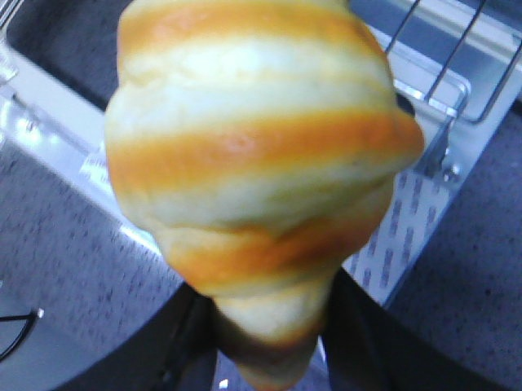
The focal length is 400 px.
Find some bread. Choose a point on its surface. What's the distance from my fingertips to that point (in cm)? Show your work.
Where the fingertips would meet: pixel (268, 296), depth ≈ 11.7 cm
Bread: pixel (259, 136), depth ≈ 6.8 cm
Ahead = object depth - fingertip depth = 6.8 - 11.7 = -4.9 cm
Right of the fingertips ≈ -0.3 cm
Down from the fingertips ≈ -4.0 cm
Straight-line distance = √(ahead² + right² + down²) = √((-4.9)² + (-0.3)² + (-4.0)²) = 6.3 cm
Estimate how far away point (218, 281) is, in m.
0.079
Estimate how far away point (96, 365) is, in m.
0.067
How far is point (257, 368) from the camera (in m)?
0.095
